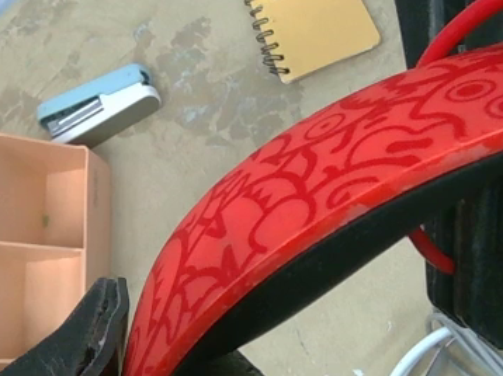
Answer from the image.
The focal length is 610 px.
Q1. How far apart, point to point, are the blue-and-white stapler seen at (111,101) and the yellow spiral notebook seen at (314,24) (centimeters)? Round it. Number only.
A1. 17

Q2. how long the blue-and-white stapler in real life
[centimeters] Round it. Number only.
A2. 9

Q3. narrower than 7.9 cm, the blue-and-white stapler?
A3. Yes

